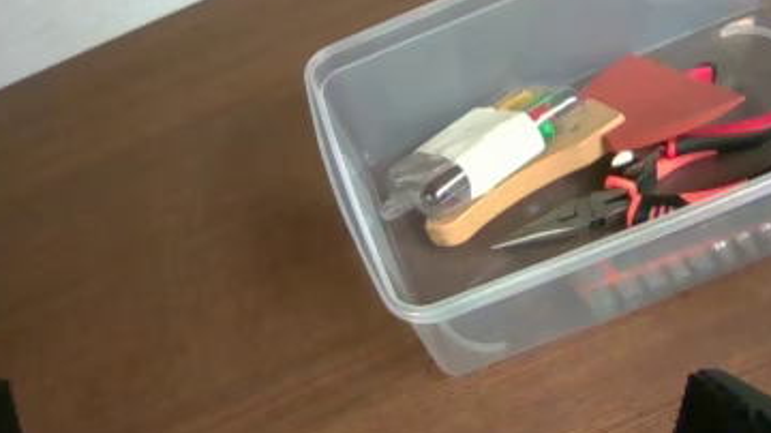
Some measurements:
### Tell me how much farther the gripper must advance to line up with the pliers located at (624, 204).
26.8 cm.

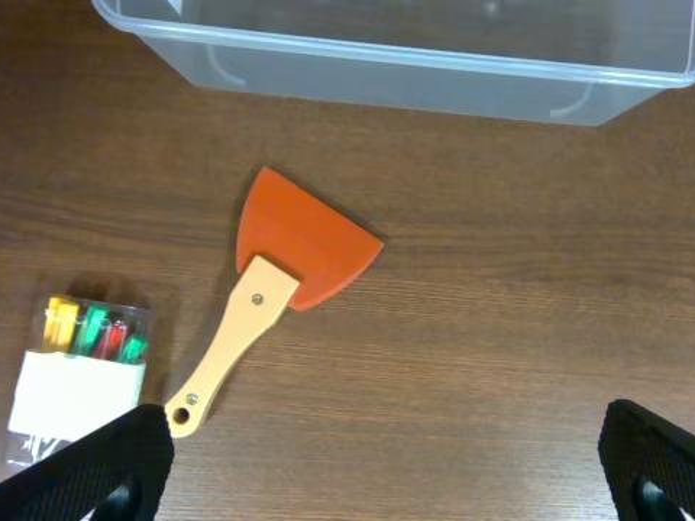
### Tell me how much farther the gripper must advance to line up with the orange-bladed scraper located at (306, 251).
21.3 cm.

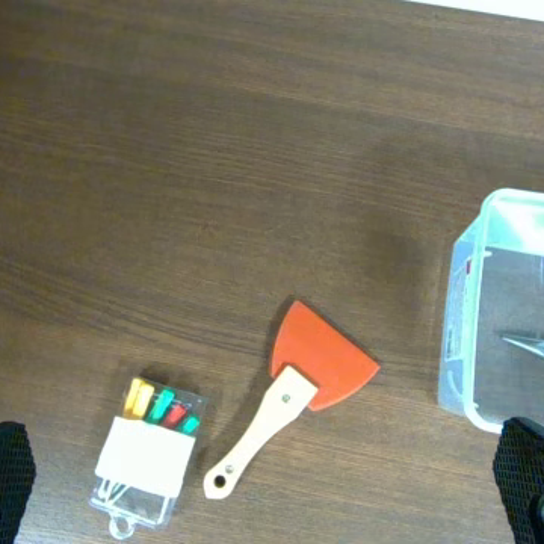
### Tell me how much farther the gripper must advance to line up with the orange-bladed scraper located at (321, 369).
28.6 cm.

